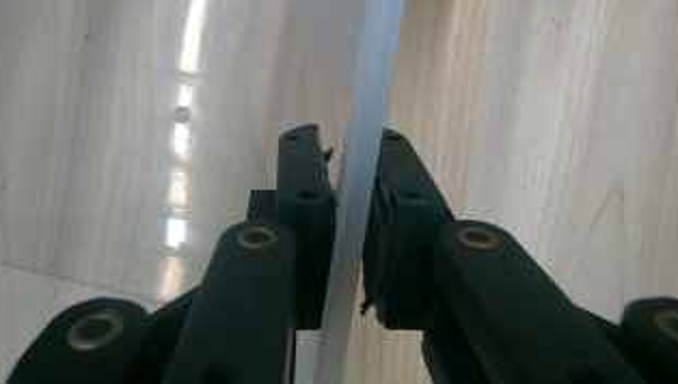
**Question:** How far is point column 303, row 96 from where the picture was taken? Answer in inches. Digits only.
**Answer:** 6.8

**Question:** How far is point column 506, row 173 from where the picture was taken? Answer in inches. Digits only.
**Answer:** 6.6

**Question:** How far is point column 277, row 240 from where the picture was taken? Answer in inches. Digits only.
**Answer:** 3.0

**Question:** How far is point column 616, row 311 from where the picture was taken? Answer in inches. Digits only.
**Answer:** 6.6

